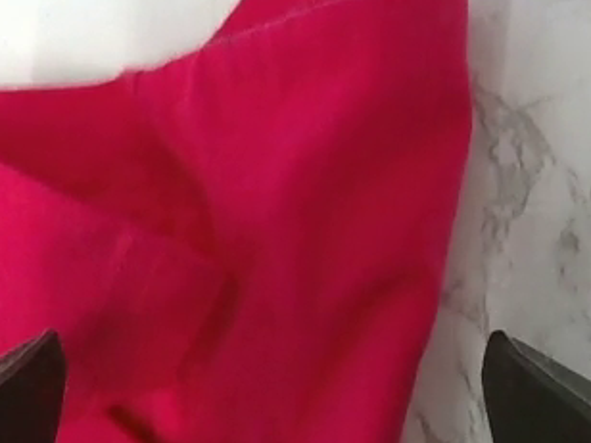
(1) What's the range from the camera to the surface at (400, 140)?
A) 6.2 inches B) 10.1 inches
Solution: A
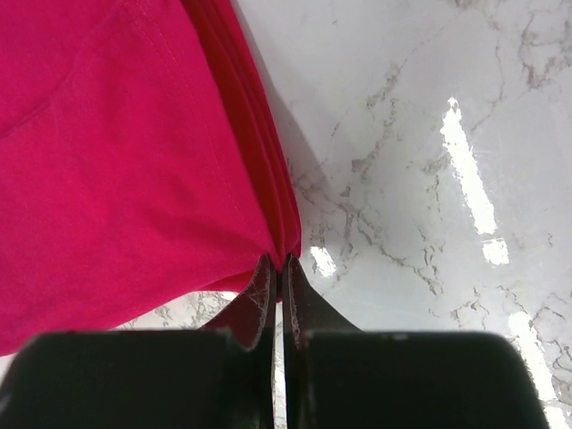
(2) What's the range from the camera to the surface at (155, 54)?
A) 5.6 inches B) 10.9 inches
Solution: A
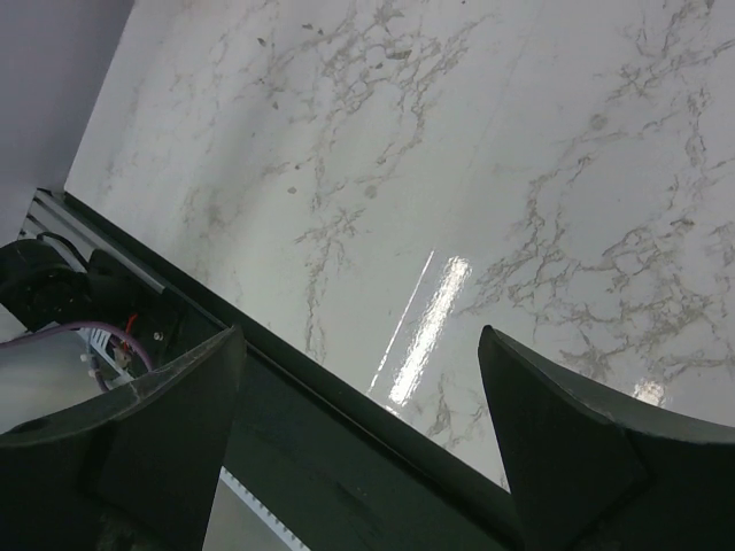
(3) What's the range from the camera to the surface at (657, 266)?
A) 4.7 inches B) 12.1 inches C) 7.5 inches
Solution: B
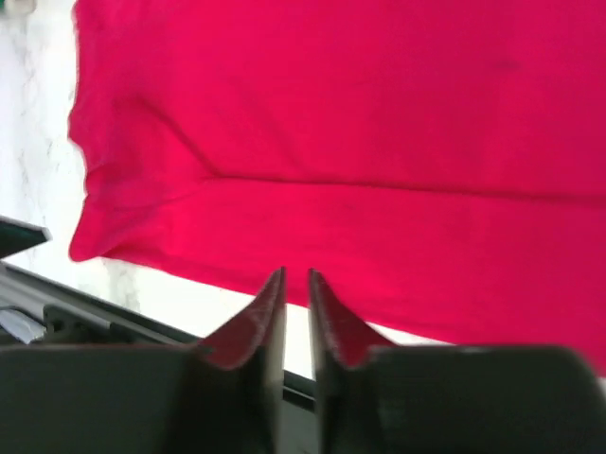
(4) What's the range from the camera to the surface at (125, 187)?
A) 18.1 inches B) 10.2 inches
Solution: A
